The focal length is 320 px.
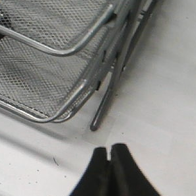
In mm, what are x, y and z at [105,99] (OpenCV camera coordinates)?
(9, 2, 408)

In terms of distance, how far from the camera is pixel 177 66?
449 millimetres

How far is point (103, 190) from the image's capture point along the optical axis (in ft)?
0.27

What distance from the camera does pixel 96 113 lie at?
402mm

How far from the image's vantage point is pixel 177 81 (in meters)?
0.44

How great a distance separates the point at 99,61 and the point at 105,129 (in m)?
0.13

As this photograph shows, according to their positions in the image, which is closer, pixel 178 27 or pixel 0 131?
pixel 0 131

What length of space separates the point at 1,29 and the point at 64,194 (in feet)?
0.65

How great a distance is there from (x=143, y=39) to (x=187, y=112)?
12.3cm

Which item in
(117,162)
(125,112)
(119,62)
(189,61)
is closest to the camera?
(117,162)

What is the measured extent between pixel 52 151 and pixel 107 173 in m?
0.30

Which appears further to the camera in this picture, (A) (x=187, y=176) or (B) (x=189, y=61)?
(B) (x=189, y=61)

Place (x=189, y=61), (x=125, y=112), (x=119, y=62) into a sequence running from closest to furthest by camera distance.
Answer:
(x=119, y=62), (x=125, y=112), (x=189, y=61)

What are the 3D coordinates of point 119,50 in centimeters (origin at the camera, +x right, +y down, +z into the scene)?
(2.4, -5.2, 35.6)

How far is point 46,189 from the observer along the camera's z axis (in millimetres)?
370

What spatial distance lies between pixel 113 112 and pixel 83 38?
177 millimetres

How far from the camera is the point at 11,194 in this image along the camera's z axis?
366 mm

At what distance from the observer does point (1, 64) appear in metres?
0.42

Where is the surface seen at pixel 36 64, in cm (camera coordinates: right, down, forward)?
(-8.0, -4.3, 42.3)

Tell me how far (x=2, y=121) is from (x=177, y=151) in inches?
8.49

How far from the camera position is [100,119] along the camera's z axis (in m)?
0.40

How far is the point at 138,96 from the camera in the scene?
0.42 metres

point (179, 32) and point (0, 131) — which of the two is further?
point (179, 32)
